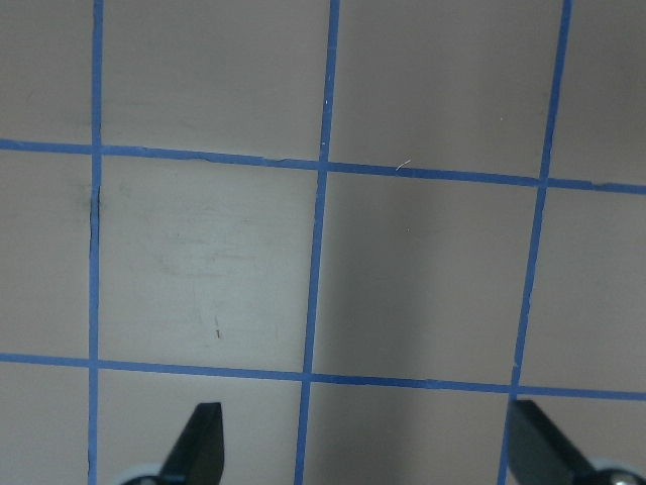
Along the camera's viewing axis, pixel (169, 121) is 492 mm out.
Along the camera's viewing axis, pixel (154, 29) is 480 mm out.
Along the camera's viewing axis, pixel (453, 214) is 512 mm out.
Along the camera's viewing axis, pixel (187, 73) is 486 mm out.
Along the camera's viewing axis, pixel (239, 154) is 499 mm out.
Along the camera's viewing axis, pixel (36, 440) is 536 mm out.
